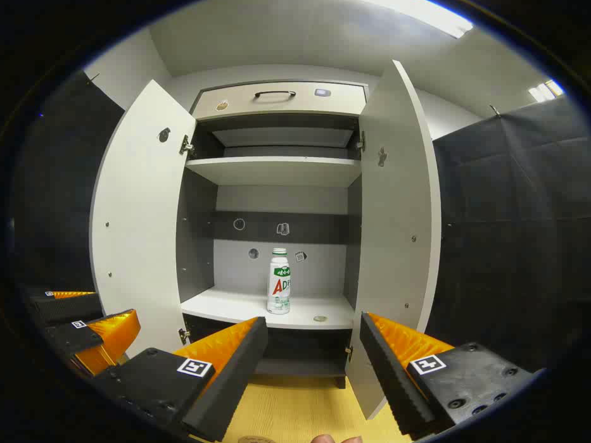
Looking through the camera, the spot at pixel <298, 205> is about 74.9 centimetres away.
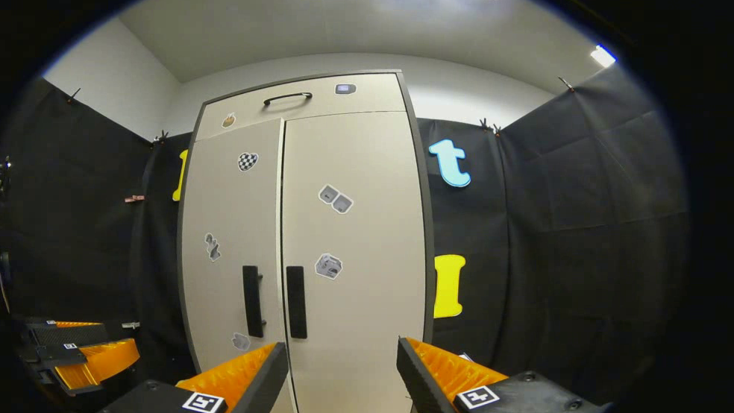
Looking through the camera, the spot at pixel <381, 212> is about 39.3 centimetres away.
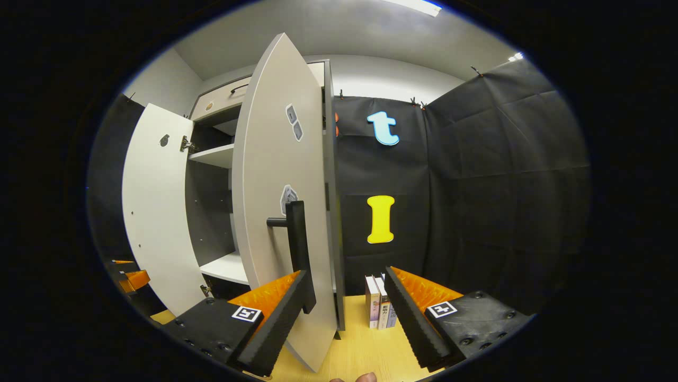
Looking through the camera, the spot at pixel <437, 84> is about 120.8 centimetres away.
